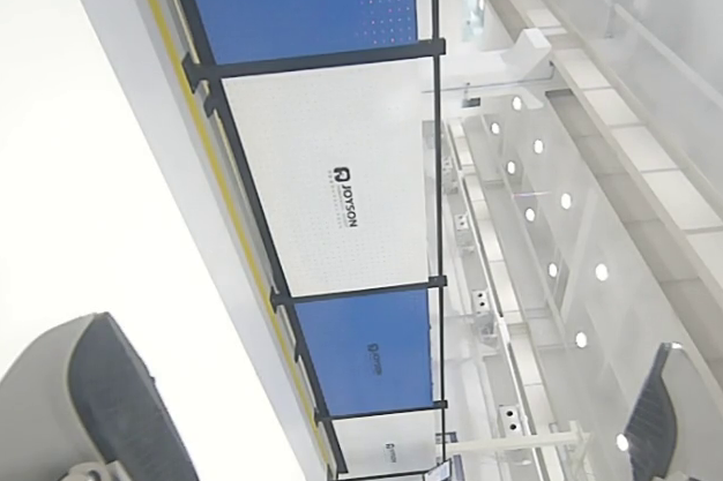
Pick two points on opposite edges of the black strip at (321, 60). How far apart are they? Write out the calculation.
Physical span ≈ 100.3 cm
Edge pixels: (198, 74), (445, 46)
Span in the image = √((445 − 198)² + (74 − 46)²) = 249 px
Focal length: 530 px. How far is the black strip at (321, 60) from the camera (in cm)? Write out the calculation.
Depth = focal length × physical span ÷ span in the image = 530 × 100.3 ÷ 249 = 213.5 cm
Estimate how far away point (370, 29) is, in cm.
214.2
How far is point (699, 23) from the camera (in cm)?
394.5
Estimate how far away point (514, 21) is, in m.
5.970
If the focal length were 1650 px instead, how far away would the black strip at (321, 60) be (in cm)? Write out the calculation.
Depth = focal length × physical span ÷ span in the image = 1650 × 100.3 ÷ 249 = 664.6 cm
